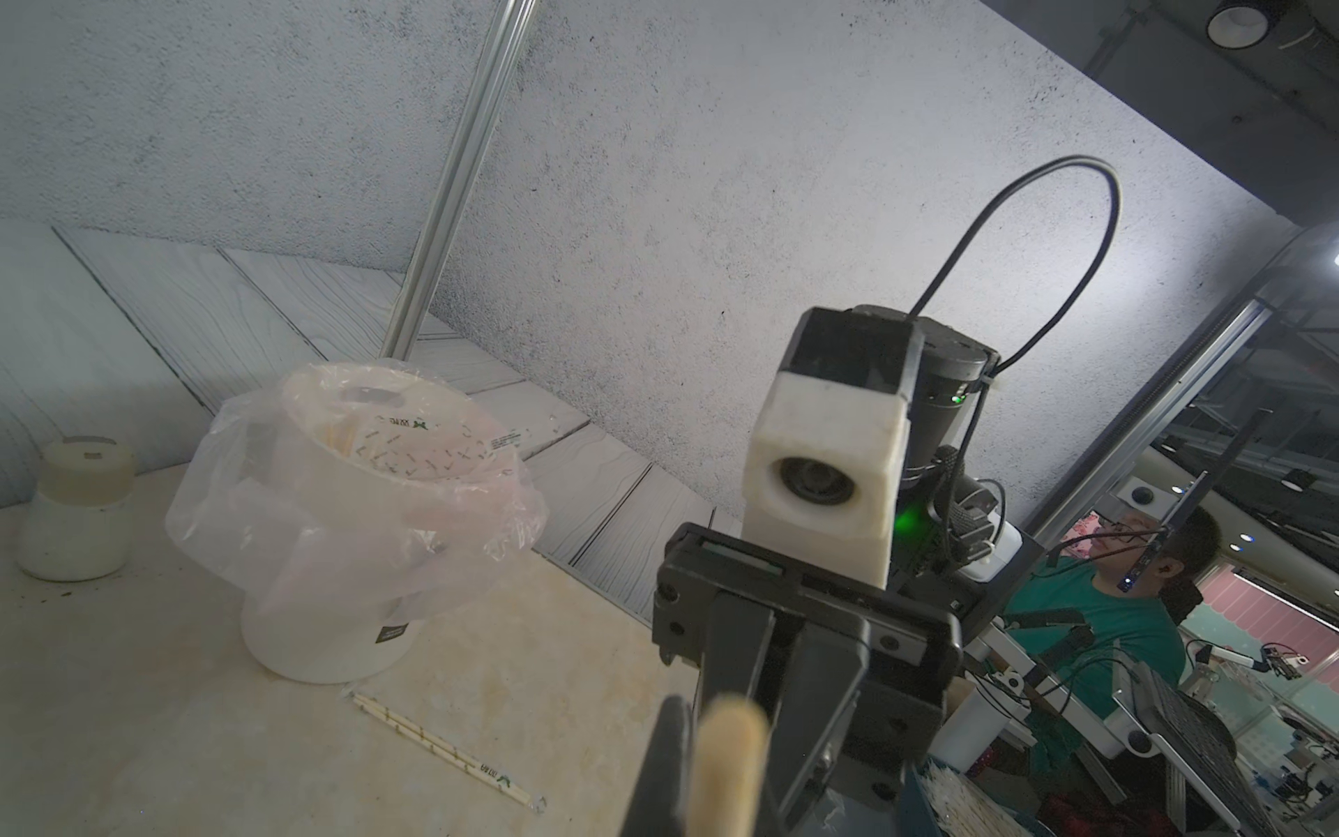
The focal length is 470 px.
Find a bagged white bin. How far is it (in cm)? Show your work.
Position in the image: (360, 503)
Edges: (240, 586), (473, 402)
Span in the image = sqrt((473 - 240)**2 + (586 - 402)**2) = 297 px
Physical span ~ 24.3 cm
Depth = focal length * physical span / span in the image = 470 * 24.3 / 297 = 38.5 cm
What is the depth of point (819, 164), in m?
0.641
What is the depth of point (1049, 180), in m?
0.599
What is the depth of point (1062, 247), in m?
0.615
